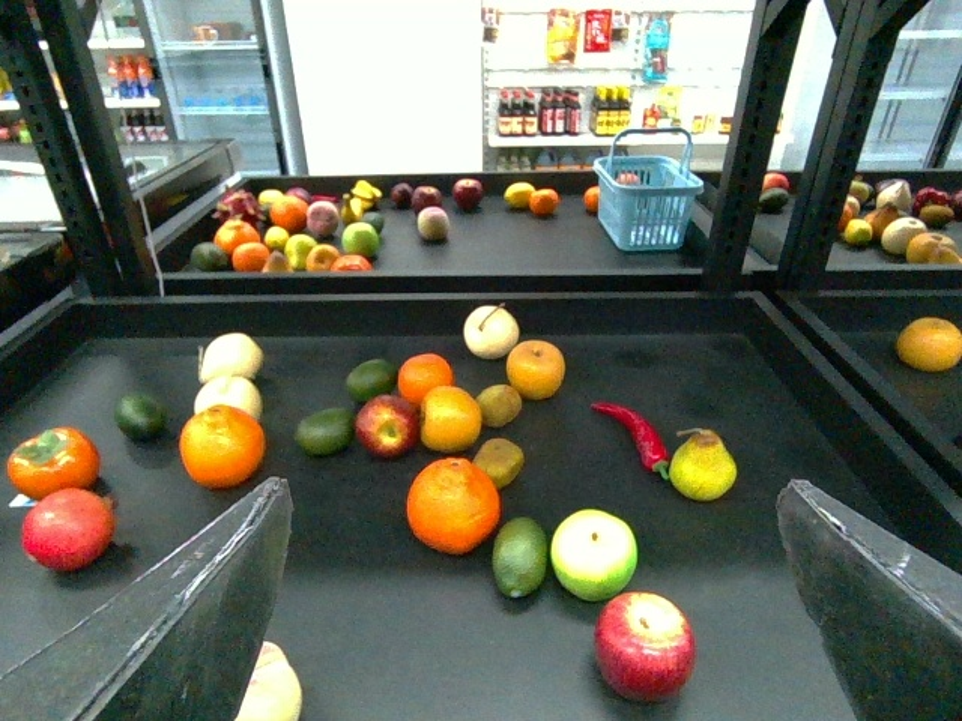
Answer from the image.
- depth relative to the camera, the lemon vs the red chili: farther or closer?
- farther
- Is the green apple seen at [594, 555] too wide for a parallel gripper with a 0.1 metres stroke? Answer yes or no.
- no
- To bring the yellow pear to the lemon, is the motion to the right or to the left in the image?
- left
- Which way must the red apple seen at [645, 648] move to be centred horizontally in the photo, right or left?
- left
- Horizontal centring check: should the red chili move left or right, with the camera held still?
- left
- Looking at the picture, is the green apple seen at [594, 555] down or up from the lemon? Just say which.
- down
